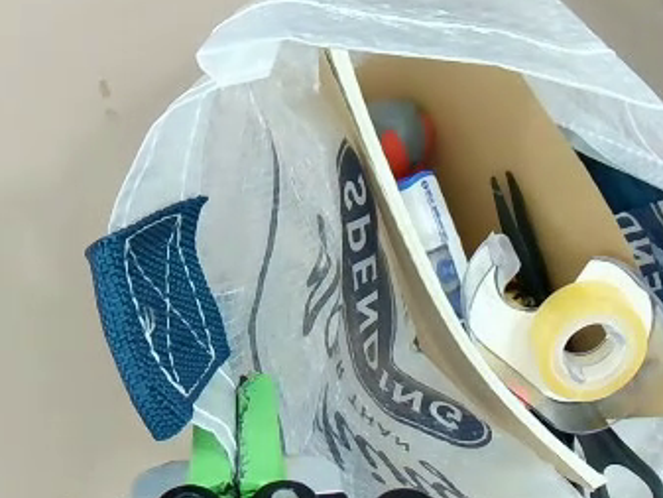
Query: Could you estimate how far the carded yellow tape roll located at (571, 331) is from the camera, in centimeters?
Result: ~25.0 centimeters
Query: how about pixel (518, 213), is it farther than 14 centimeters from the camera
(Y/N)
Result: Y
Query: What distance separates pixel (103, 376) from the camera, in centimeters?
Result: ~36.0 centimeters
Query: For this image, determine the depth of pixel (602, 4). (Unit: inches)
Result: ~16.6 inches
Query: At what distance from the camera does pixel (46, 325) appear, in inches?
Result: ~13.9 inches
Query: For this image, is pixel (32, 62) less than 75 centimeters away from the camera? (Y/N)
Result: Y
